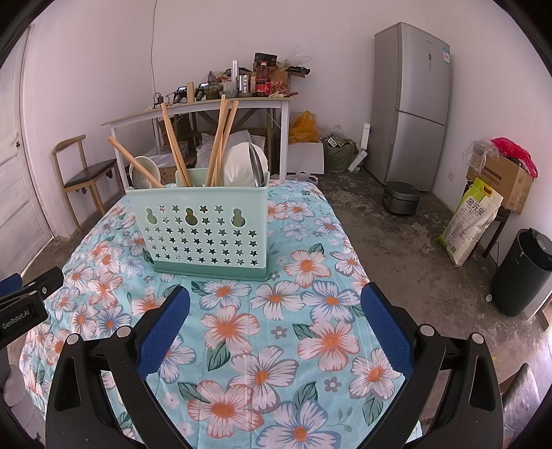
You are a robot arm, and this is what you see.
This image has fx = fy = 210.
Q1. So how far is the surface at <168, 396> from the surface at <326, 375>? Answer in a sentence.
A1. The real-world distance between the surface at <168, 396> and the surface at <326, 375> is approximately 17 centimeters.

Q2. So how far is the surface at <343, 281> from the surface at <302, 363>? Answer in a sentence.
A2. The real-world distance between the surface at <343, 281> and the surface at <302, 363> is approximately 13 centimeters.

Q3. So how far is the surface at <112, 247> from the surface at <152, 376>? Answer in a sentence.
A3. The real-world distance between the surface at <112, 247> and the surface at <152, 376> is approximately 25 centimeters.

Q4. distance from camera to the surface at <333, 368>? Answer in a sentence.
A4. The distance between the lens and the surface at <333, 368> is 19 centimeters.

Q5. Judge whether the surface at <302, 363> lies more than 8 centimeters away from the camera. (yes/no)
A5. Yes.

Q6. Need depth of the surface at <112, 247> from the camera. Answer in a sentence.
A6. From where the picture was taken, the surface at <112, 247> is about 31 centimeters away.

